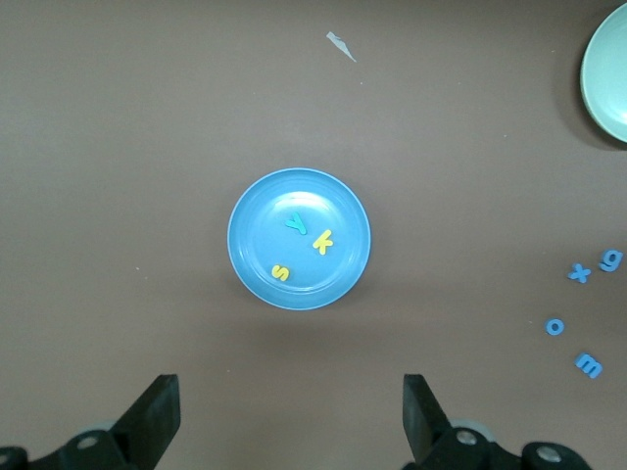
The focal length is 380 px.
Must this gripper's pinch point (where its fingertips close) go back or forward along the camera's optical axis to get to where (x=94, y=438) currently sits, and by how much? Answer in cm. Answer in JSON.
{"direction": "back", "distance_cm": 6.0}

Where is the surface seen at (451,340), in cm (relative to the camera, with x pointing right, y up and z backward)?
(20.0, -15.0, -56.3)

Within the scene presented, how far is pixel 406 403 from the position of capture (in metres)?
0.14

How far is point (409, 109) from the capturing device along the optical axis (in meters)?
0.53

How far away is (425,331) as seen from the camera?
561 mm

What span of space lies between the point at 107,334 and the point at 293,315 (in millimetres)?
279

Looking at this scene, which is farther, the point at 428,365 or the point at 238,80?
the point at 428,365

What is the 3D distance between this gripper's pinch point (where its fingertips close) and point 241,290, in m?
0.40

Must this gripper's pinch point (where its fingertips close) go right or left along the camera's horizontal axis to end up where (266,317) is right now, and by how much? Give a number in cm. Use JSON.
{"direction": "left", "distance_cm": 6.3}

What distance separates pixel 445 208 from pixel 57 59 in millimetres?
582

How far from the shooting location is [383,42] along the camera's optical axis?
520 millimetres

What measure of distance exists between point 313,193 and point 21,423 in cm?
56.4

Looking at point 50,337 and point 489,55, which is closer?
point 489,55

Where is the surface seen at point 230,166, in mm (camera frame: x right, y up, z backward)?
(-121, 102, -537)

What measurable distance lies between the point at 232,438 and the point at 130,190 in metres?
0.40

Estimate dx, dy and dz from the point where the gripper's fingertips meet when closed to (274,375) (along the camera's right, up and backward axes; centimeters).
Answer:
(-5.2, -14.2, -40.4)

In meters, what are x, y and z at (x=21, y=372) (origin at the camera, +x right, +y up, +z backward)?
(-0.445, -0.201, -0.567)

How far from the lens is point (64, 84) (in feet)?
1.72

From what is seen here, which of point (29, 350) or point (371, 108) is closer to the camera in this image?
point (371, 108)

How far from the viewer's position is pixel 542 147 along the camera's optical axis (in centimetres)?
53.4

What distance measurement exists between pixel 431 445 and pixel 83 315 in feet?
1.93

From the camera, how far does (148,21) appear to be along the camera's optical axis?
51.7cm

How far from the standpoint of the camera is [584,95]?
0.51 meters

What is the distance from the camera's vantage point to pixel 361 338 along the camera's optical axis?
0.56 meters

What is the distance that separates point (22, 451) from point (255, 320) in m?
0.47
